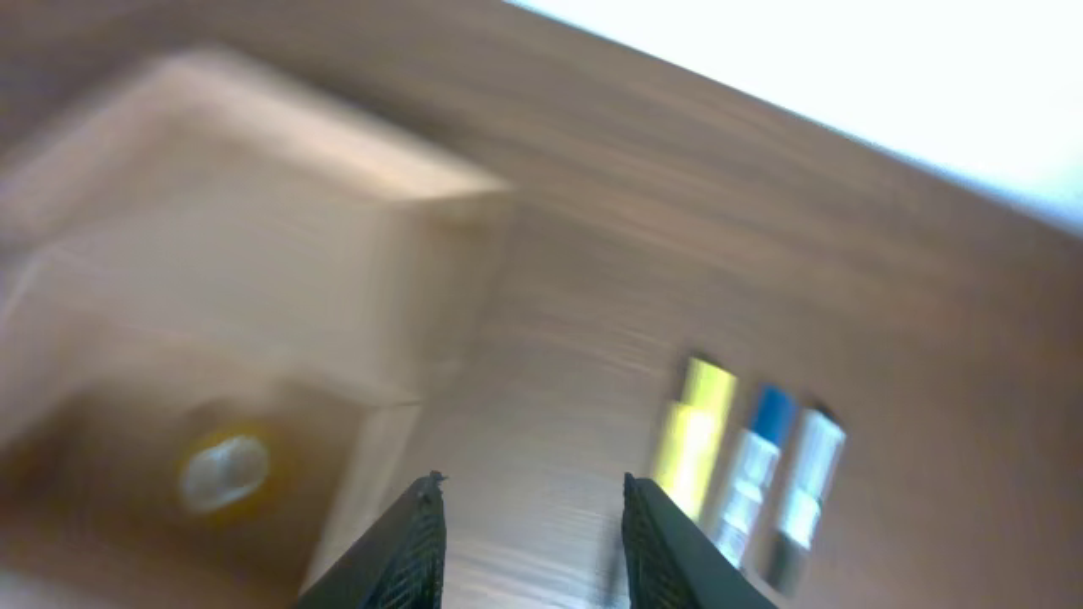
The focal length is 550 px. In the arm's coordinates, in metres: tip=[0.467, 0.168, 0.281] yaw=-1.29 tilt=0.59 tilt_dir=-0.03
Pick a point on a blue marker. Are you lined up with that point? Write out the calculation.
Blue marker: pixel (775, 413)
Spot straight below the gripper: (453, 405)
Offset right in the picture ~ 0.246 m
Offset up in the picture ~ -0.007 m
Picture right, in the arm's axes = (cos(yaw), sin(yaw)) = (cos(-1.29), sin(-1.29)) = (0.277, -0.961)
Picture up, in the arm's axes = (-sin(yaw), cos(yaw)) = (0.961, 0.277)
Move = offset right * picture right + offset up * picture up = 0.246 * (0.277, -0.961) + (-0.007) * (0.961, 0.277) = (0.061, -0.238) m
New position = tip + move = (0.467, 0.168) + (0.061, -0.238) = (0.528, -0.070) m
Length of the move = sqrt(0.061**2 + (-0.238)**2) = 0.246 m
Lined up (within 0.02 m)? 0.246 >= 0.02, so no
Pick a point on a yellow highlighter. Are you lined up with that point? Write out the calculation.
Yellow highlighter: pixel (694, 430)
Spot straight below the gripper: (453, 405)
Offset right in the picture ~ 0.171 m
Offset up in the picture ~ -0.018 m
Picture right, in the arm's axes = (cos(yaw), sin(yaw)) = (cos(-1.29), sin(-1.29)) = (0.277, -0.961)
Picture up, in the arm's axes = (-sin(yaw), cos(yaw)) = (0.961, 0.277)
Move = offset right * picture right + offset up * picture up = 0.171 * (0.277, -0.961) + (-0.018) * (0.961, 0.277) = (0.030, -0.169) m
New position = tip + move = (0.467, 0.168) + (0.030, -0.169) = (0.497, -0.001) m
Length of the move = sqrt(0.030**2 + (-0.169)**2) = 0.172 m
Lined up (within 0.02 m)? 0.172 >= 0.02, so no
